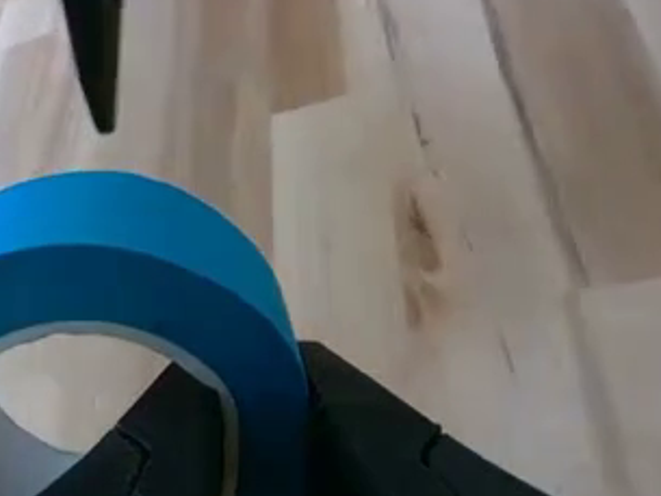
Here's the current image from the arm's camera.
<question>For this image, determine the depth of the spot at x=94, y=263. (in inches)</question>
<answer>3.1 inches</answer>
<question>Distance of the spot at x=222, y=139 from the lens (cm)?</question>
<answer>30.1 centimeters</answer>
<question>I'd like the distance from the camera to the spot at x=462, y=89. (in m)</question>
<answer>0.275 meters</answer>
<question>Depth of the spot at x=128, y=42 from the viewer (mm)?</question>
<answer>357 millimeters</answer>
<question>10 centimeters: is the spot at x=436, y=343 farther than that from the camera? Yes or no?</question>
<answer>Yes</answer>
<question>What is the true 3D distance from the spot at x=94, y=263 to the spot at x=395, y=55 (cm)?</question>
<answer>23.5 centimeters</answer>
